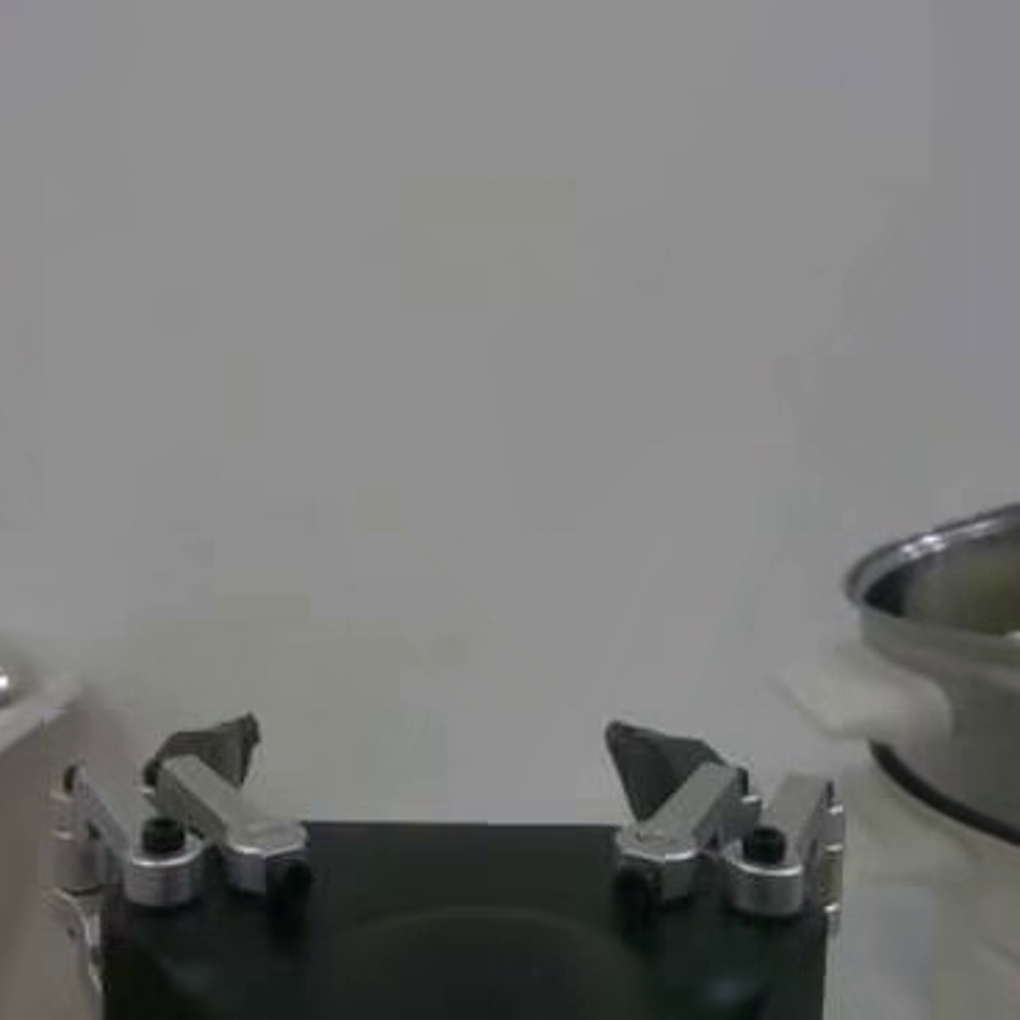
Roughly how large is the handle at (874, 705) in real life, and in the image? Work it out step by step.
Real size ≈ 6.1 cm
Edges: (795, 666), (937, 736)
Size in the image = √((937 − 795)² + (736 − 666)²) = 158 px
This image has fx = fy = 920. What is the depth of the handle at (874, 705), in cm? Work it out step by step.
Distance from the camera = focal length × real size / size in the image = 920 × 6.1 / 158 = 35.5 cm
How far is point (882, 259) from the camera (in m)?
0.623
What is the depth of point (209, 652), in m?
0.680
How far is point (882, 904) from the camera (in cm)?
51.3
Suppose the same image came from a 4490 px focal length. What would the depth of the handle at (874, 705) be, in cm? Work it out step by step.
Distance from the camera = focal length × real size / size in the image = 4490 × 6.1 / 158 = 173.3 cm
